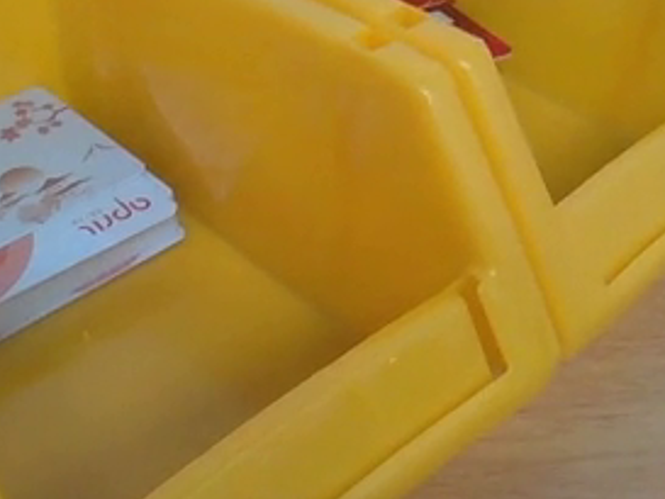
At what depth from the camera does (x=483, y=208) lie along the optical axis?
0.185 metres

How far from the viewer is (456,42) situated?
188 millimetres

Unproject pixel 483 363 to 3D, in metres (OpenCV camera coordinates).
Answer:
(0.029, 0.022, 0.187)

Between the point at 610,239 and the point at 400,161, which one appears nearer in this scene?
the point at 400,161

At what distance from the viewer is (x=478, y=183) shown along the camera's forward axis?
0.185 metres

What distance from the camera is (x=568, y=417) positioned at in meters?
0.224

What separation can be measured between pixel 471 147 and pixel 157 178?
96 millimetres

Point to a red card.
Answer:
[425, 3]

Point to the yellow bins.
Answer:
(259,412)

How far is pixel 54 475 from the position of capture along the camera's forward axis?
19.8 centimetres

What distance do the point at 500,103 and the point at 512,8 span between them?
0.416 ft

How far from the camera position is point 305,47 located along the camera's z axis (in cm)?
19.5

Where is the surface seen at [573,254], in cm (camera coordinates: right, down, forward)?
(4.8, 0.1, 20.0)

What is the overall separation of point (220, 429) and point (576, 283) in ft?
0.268

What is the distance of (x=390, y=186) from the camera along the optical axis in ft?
0.639

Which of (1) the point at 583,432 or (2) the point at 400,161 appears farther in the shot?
(1) the point at 583,432

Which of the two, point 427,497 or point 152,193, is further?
point 152,193

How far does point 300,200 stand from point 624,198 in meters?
0.071

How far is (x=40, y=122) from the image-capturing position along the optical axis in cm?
26.1
